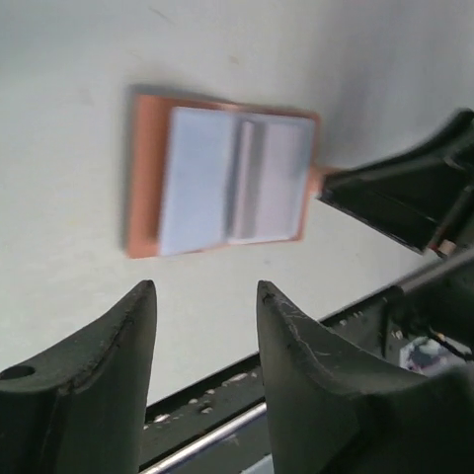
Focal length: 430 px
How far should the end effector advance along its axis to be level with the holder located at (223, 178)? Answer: Close to 14.2 centimeters.
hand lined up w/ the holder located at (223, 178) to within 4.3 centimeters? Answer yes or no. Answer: No
